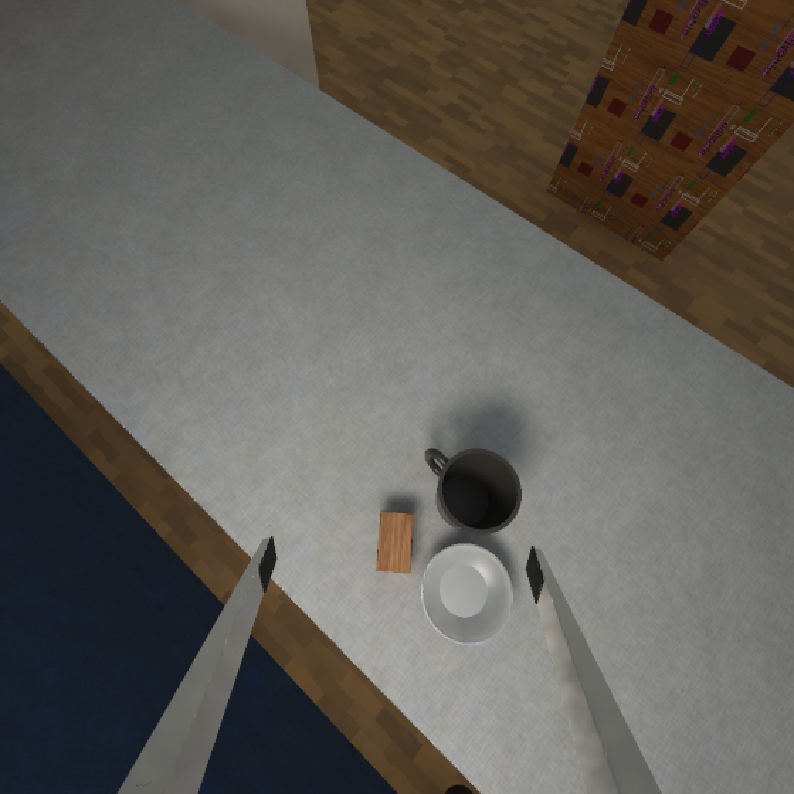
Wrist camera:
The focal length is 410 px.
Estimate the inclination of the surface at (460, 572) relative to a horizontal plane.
2°.
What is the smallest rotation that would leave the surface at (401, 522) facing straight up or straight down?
0°.
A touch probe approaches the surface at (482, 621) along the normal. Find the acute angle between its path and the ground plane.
50°.
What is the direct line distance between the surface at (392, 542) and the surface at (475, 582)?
11 cm.
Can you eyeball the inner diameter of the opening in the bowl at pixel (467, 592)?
10 cm.
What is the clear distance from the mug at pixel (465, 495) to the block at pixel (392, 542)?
3 cm.
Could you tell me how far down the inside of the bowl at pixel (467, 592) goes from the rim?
2 cm.
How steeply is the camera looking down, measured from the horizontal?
70°.
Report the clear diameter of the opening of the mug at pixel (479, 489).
8 cm.
